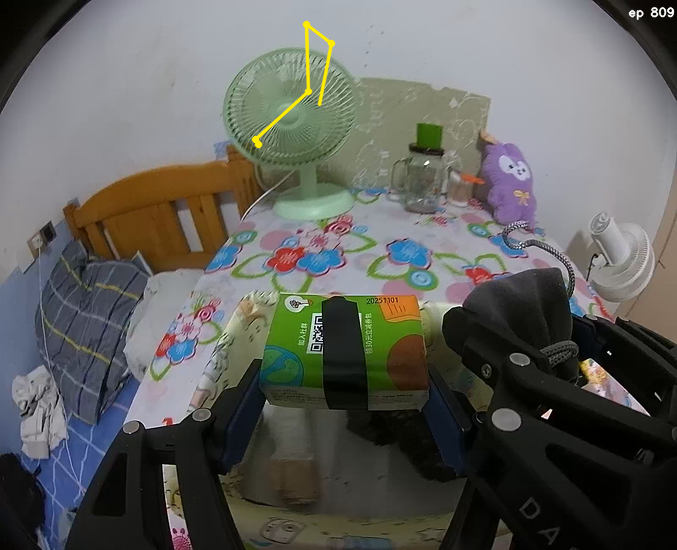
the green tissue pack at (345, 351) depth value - 0.109 m
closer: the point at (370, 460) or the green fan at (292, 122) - the point at (370, 460)
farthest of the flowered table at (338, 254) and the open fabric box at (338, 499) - the flowered table
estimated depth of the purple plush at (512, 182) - 0.446 m
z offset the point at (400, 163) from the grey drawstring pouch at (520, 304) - 0.456 m
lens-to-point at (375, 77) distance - 0.421 m
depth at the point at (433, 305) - 0.175 m
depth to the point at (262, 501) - 0.145 m
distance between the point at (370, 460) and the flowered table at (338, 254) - 0.295 m
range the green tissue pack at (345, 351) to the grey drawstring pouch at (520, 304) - 0.075 m
